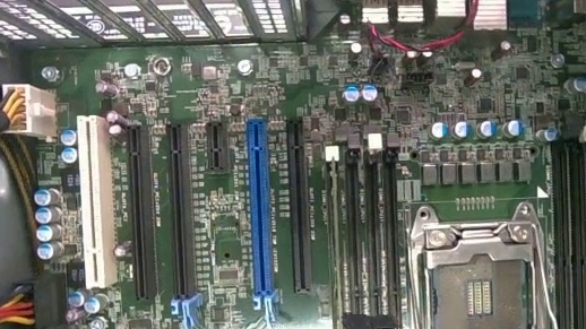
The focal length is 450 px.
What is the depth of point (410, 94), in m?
0.24
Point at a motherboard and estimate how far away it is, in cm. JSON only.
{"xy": [256, 192], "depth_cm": 23.2}
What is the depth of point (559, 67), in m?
0.25
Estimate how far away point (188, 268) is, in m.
0.24
